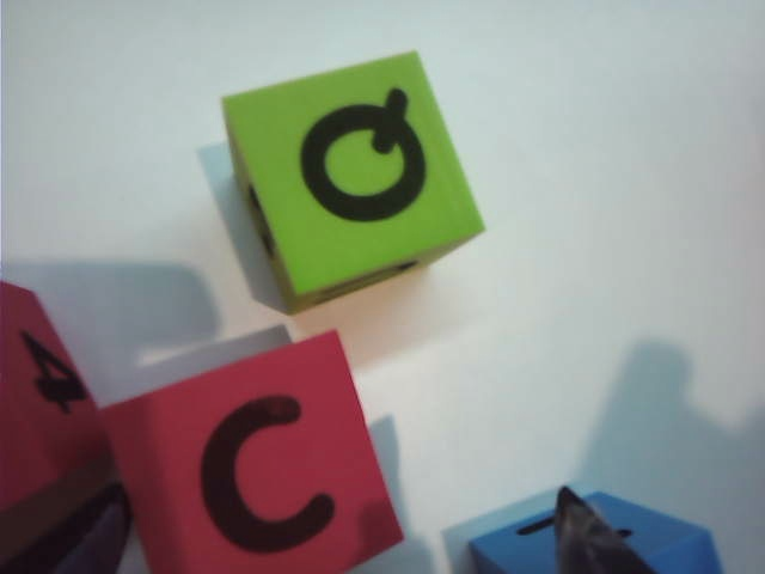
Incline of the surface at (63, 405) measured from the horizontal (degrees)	90°
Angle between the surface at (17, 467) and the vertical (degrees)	89°
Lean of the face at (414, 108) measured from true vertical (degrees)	90°
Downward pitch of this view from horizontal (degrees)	75°
